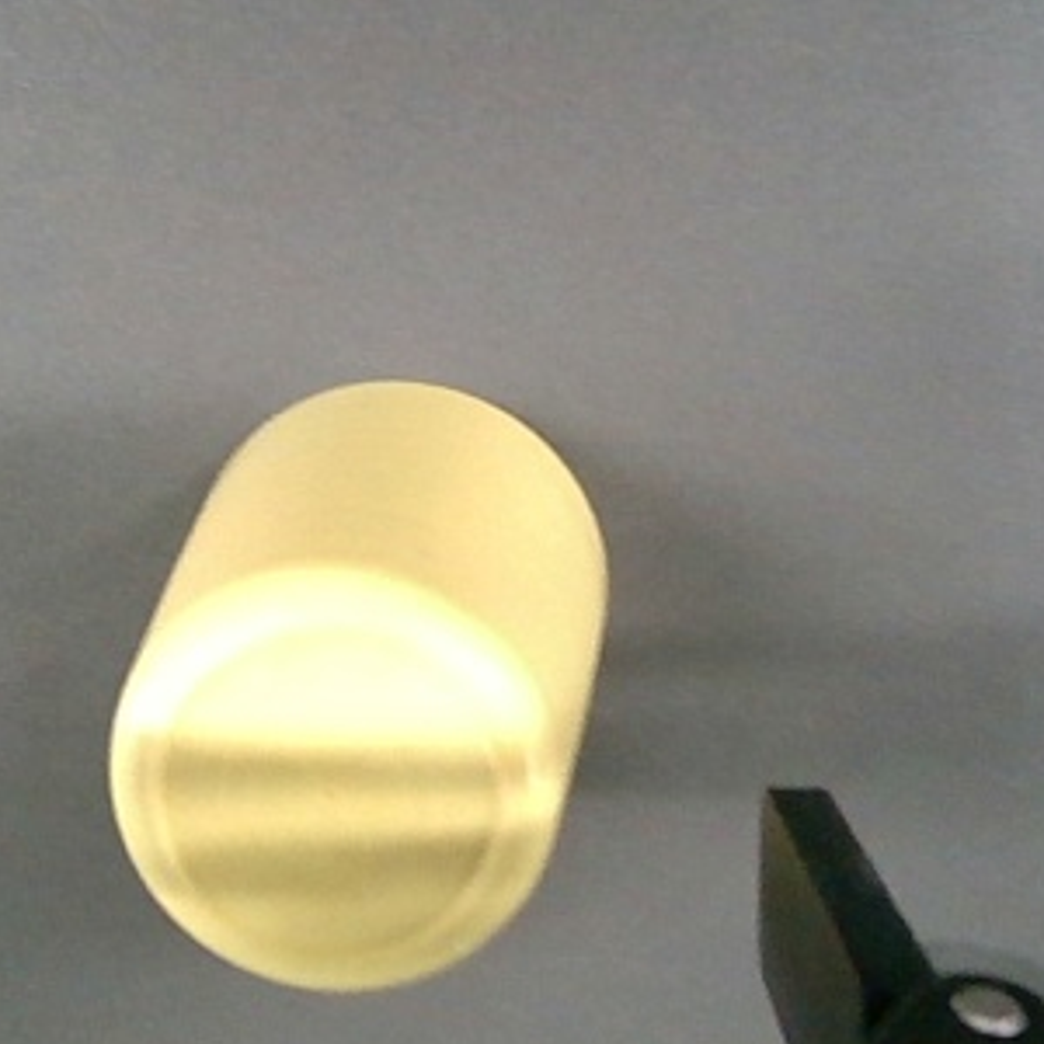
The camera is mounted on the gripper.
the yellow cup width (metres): 0.058
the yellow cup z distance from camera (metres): 0.160
